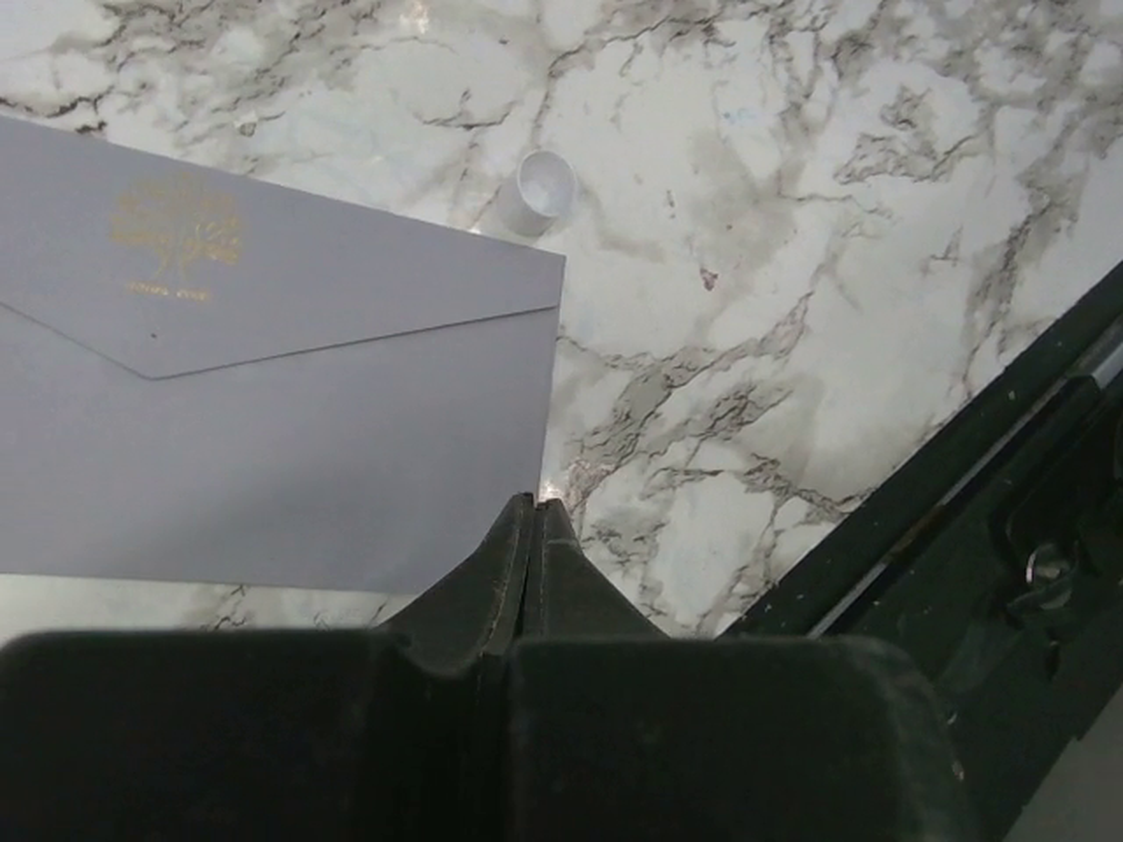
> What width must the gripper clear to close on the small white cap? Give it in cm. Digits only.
2.1
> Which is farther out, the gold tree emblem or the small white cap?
small white cap
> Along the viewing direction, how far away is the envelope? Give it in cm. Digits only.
18.8
